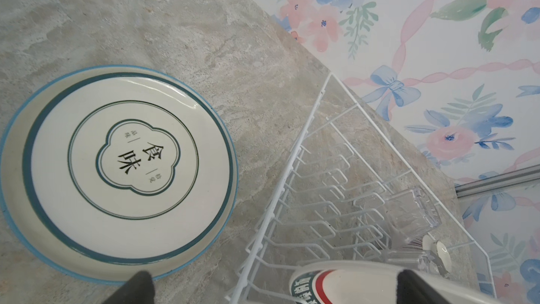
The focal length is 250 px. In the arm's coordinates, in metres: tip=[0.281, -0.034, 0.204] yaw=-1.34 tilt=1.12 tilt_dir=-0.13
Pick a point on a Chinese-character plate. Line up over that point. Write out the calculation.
Chinese-character plate: at (115, 170)
Spot straight below the gripper: (144, 295)
Error right in the picture ≈ -0.052 m
Error up in the picture ≈ 0.099 m
Picture right, in the arm's axes = (cos(yaw), sin(yaw)) = (cos(-1.34), sin(-1.34)) = (0.229, -0.973)
Picture up, in the arm's axes = (-sin(yaw), cos(yaw)) = (0.973, 0.229)
Move = error right * picture right + error up * picture up = -0.052 * (0.229, -0.973) + 0.099 * (0.973, 0.229) = (0.084, 0.073) m
New position = tip + move = (0.281, -0.034) + (0.084, 0.073) = (0.365, 0.039) m
Length of the move = sqrt(0.084^2 + 0.073^2) = 0.111 m
Lined up already (within 0.02 m)? 0.111 >= 0.02, so no
